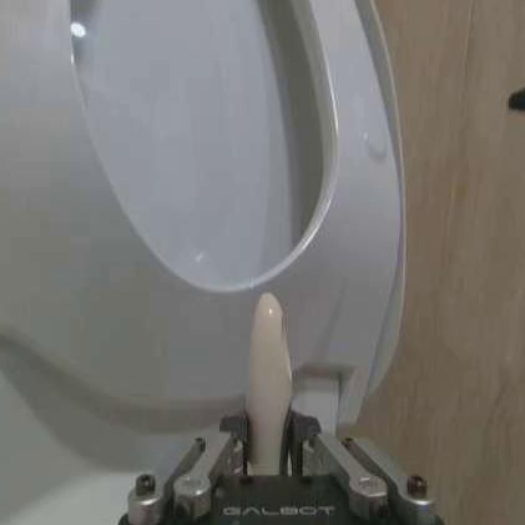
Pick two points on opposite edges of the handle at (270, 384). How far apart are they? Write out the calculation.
Physical span ≈ 2.0 cm
Edge pixels: (249, 383), (292, 386)
Span in the image = √((292 − 249)² + (386 − 383)²) = 43 px
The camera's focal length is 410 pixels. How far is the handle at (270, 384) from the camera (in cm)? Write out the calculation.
Depth = focal length × physical span ÷ span in the image = 410 × 2.0 ÷ 43 = 19.1 cm
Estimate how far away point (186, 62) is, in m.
0.31
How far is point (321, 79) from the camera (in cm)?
33.5
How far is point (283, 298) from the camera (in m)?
0.31
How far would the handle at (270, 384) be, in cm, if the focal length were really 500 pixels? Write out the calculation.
Depth = focal length × physical span ÷ span in the image = 500 × 2.0 ÷ 43 = 23.3 cm
